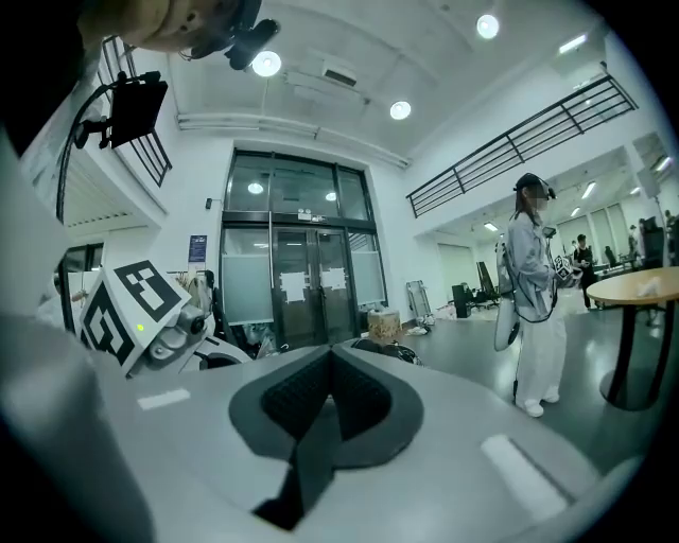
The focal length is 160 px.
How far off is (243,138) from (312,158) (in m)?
1.738

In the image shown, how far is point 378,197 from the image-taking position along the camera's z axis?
3.917 m

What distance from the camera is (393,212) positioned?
13.251 ft

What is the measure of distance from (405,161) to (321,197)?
3.069m

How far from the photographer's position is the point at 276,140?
2.993 meters

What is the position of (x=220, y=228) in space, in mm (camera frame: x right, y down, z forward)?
(-2077, -678, 2465)

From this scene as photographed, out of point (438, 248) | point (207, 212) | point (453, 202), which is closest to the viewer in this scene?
point (207, 212)

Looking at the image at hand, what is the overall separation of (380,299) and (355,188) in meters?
3.076

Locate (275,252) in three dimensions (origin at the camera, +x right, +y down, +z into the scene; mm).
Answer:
(-1158, -255, 2936)

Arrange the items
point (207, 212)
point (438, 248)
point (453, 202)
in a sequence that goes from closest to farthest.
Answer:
point (207, 212) → point (453, 202) → point (438, 248)

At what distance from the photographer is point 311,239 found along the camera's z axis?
129.78 inches

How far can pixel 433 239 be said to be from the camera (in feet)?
15.201

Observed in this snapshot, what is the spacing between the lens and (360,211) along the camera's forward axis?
4081mm

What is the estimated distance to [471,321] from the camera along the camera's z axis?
114.92 inches

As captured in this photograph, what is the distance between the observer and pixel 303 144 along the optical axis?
3.276 metres

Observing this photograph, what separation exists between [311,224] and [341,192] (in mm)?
1265

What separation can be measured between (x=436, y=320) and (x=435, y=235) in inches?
107.64

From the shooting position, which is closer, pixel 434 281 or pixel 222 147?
pixel 222 147

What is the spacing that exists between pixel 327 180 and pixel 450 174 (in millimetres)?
3161

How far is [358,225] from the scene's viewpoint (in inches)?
150.40

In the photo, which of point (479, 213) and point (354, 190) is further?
point (354, 190)

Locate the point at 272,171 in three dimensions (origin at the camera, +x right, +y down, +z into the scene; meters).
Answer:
(-1.467, -2.188, 3.220)
